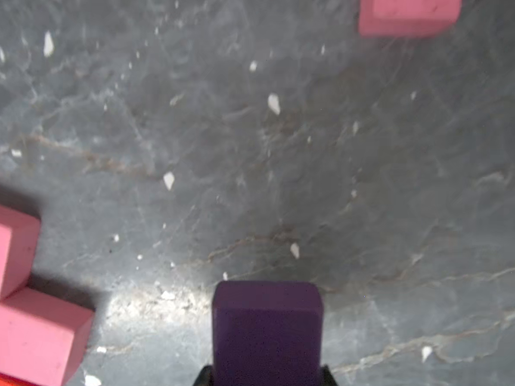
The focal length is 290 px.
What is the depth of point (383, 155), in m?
0.117
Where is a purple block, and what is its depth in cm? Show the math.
Pixel: (267, 317)
Opposite edges: (213, 377), (320, 377)
Apparent size = 320 - 213 = 107 px
Actual size ≈ 2.8 cm
Depth = focal length * actual size / apparent size = 290 * 2.8 / 107 = 7.6 cm
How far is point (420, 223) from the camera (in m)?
0.124
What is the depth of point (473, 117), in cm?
11.5
